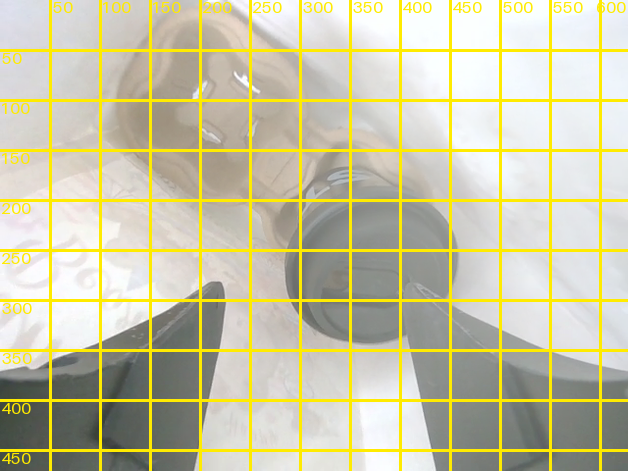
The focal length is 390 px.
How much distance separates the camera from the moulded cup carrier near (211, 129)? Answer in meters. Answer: approximately 0.244 metres
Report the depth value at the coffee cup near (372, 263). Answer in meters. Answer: approximately 0.180 metres
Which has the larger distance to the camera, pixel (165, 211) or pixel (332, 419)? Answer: pixel (165, 211)
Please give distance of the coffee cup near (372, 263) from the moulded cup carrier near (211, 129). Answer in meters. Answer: approximately 0.139 metres
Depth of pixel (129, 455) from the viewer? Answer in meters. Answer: approximately 0.074 metres
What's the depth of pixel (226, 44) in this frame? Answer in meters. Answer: approximately 0.229 metres
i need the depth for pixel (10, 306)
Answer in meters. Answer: approximately 0.127 metres
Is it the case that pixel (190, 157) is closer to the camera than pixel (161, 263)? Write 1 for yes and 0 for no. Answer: 0
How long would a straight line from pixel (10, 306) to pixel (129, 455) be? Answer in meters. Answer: approximately 0.087 metres
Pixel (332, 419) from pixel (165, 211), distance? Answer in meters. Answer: approximately 0.149 metres
